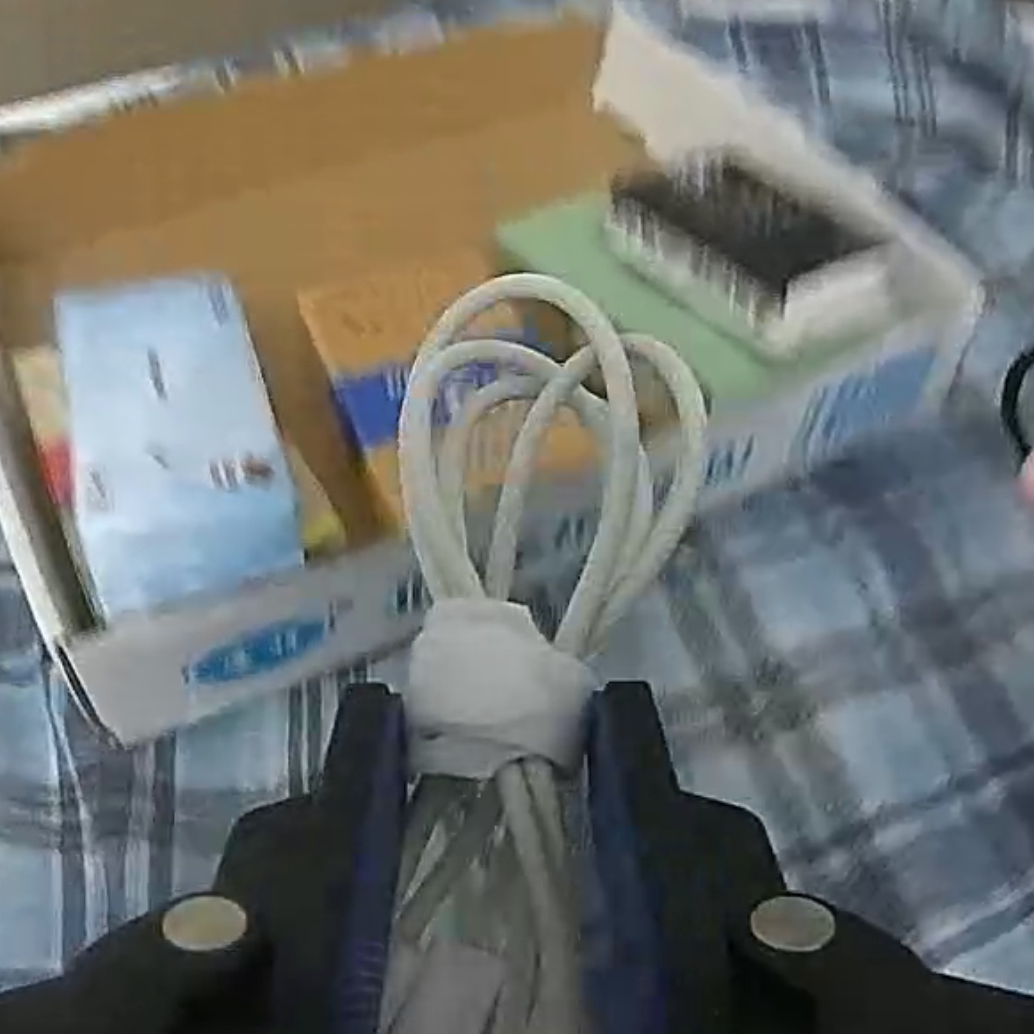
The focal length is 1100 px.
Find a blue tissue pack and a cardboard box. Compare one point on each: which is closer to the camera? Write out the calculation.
Blue tissue pack: at (184, 488), depth ≈ 19.6 cm
Cardboard box: at (282, 182), depth ≈ 35.0 cm
Compare the depths: 19.6 < 35.0
Closer: blue tissue pack
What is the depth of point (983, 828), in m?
0.204
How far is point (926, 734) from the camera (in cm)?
22.1
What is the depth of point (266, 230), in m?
0.335
